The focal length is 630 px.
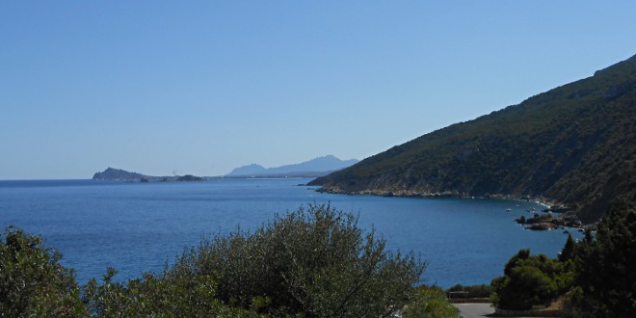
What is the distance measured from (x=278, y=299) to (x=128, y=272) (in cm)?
3610

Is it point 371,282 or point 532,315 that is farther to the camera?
point 532,315

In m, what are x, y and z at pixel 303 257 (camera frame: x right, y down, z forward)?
(-0.40, 2.67, 16.96)

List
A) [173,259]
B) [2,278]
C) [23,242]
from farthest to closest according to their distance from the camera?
1. [173,259]
2. [23,242]
3. [2,278]

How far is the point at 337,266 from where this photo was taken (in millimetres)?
16522

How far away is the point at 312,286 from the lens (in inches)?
617

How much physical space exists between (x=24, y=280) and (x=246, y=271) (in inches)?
330

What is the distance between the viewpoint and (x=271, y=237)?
18089 millimetres

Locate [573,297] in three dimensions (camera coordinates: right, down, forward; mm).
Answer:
(11406, 6171, 28014)

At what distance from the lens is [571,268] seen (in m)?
36.6

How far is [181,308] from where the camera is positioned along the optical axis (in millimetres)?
11398

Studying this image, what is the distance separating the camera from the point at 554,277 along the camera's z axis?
1420 inches

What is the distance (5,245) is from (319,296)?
6.89m

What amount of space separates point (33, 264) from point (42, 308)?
966 mm

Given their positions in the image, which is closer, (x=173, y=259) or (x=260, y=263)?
(x=260, y=263)

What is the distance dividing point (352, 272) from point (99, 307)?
684 cm

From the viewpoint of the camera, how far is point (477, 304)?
40.2 metres

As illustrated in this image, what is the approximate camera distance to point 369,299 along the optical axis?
15.2m

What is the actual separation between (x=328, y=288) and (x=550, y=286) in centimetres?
2318

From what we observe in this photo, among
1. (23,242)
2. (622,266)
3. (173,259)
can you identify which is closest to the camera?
(23,242)

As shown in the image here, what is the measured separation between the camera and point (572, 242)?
3965cm

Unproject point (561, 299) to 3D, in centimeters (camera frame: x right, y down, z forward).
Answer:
(1334, 769, 3445)

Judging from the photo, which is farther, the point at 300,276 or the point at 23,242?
the point at 300,276
